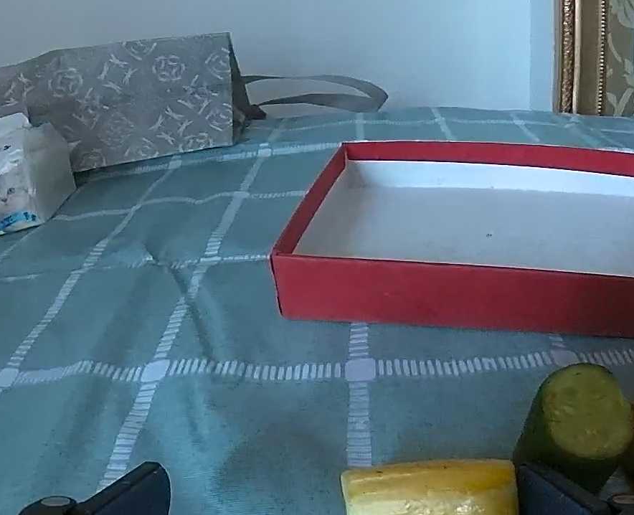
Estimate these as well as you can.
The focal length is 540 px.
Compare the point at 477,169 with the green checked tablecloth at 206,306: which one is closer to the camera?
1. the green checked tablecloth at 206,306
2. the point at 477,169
1
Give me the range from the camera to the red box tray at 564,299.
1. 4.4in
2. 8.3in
2
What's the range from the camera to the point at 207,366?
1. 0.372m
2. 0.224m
2
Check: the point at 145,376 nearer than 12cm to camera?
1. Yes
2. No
2
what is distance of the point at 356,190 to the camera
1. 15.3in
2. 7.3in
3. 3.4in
1
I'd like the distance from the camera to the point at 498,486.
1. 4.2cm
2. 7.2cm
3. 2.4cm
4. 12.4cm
4
